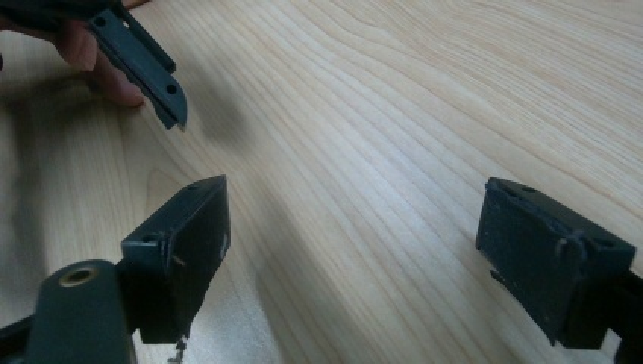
Query: please estimate depth for pixel x=79, y=185
Give it in m. Reply in plain English.
Result: Maybe 0.146 metres.
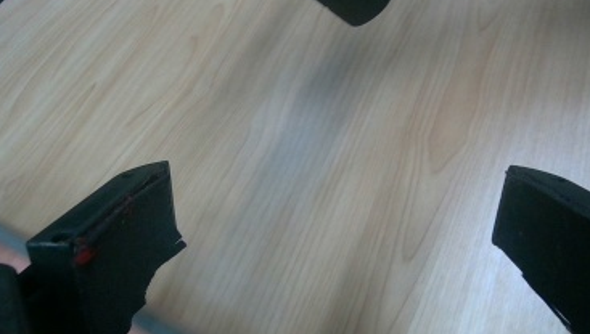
Query: please estimate depth for pixel x=57, y=48
Give it in m. Reply in plain English.
Result: Maybe 0.334 metres.
